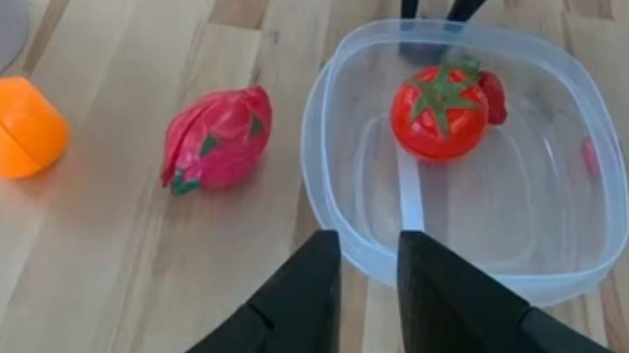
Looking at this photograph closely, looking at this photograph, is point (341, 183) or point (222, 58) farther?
point (222, 58)

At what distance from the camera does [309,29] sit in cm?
40.5

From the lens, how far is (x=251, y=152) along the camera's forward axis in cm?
31.5

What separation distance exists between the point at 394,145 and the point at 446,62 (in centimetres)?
7.4

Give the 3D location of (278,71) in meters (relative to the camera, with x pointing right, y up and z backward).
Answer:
(-0.023, 0.069, -0.383)

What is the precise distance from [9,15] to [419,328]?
352 mm

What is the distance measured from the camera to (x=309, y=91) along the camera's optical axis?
0.378 m

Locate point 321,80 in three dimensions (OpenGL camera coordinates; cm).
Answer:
(0.5, 6.2, -37.7)

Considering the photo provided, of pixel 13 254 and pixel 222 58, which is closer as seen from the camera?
pixel 13 254

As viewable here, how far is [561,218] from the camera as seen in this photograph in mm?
345

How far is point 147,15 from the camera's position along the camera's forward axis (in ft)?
1.305

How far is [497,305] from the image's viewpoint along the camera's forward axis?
0.075m

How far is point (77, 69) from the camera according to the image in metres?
0.368

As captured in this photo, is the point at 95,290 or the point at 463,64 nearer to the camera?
the point at 95,290

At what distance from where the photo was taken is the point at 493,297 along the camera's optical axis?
78 mm

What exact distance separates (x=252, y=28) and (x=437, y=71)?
133mm

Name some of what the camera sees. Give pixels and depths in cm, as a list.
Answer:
- red tomato (439, 113): 33.4 cm

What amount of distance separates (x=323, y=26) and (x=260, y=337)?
1.193 feet
